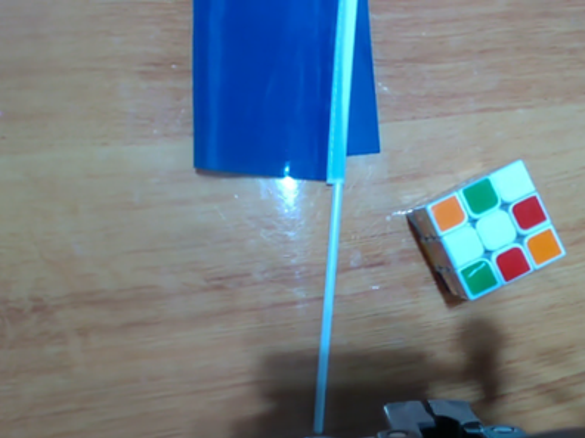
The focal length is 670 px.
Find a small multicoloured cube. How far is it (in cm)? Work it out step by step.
Location: (489, 241)
Endpoints: (463, 186), (509, 282)
Size in the image = √((509 - 463)² + (282 - 186)²) = 106 px
Physical size ≈ 5.5 cm
Depth = focal length × physical size / size in the image = 670 × 5.5 / 106 = 34.8 cm
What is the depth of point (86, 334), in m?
0.393
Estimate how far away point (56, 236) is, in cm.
39.0
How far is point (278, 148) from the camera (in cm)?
38.8
